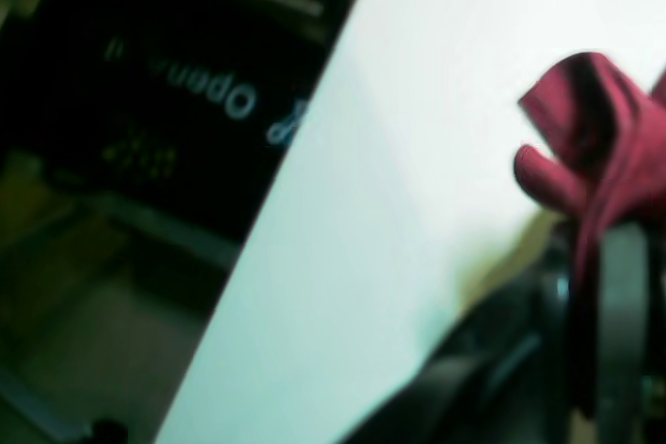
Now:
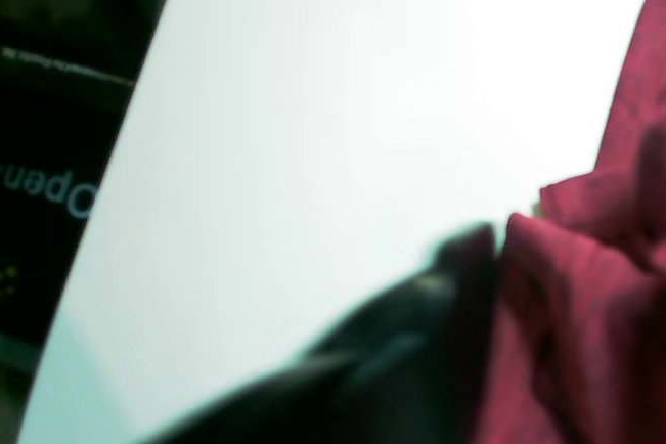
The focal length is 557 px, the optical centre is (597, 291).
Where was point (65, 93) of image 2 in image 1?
[228, 5]
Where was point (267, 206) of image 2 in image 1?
out of view
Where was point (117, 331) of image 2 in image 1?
[365, 70]
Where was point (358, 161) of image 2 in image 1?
out of view
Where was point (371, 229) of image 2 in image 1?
[575, 3]
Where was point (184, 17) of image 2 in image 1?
out of view
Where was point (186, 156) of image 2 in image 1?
out of view
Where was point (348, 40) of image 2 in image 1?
out of view
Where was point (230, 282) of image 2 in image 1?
[458, 38]
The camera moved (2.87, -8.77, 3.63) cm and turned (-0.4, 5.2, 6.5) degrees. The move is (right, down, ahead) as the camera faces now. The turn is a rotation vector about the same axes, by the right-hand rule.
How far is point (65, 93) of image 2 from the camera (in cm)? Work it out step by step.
Same point in image 1: (228, 5)
Lens distortion: too large to triangulate
Depth by eye ≈ 61.7 cm
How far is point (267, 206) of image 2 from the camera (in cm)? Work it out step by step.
Same point in image 1: out of view, so can't triangulate
Depth by eye ≈ 17.1 cm
